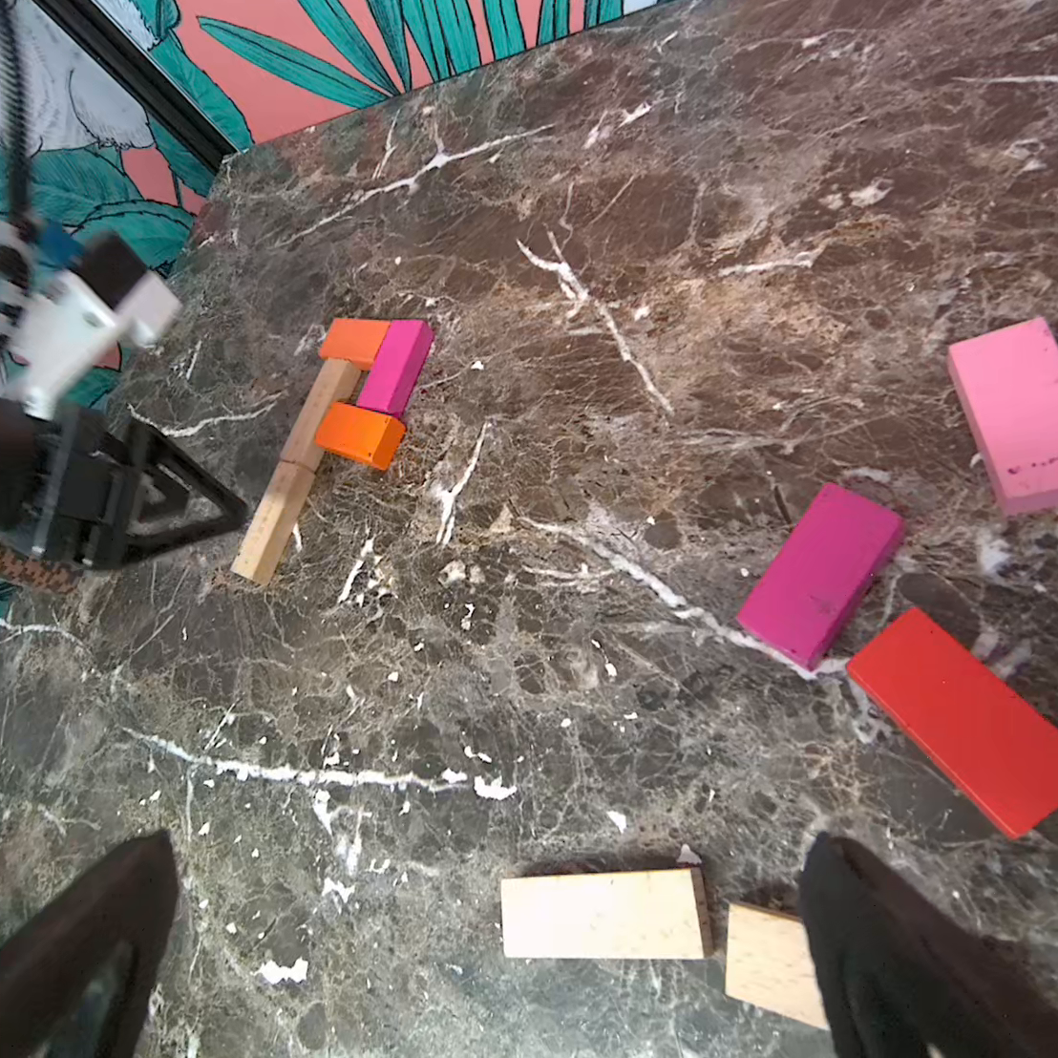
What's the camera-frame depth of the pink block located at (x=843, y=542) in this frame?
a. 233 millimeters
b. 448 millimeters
a

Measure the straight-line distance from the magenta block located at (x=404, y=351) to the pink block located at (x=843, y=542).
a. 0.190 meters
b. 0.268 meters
b

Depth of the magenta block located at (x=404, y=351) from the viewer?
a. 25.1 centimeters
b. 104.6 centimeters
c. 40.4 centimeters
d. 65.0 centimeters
c

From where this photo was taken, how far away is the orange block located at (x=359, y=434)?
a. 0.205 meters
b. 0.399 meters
b

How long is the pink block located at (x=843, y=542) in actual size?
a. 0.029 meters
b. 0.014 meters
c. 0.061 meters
c

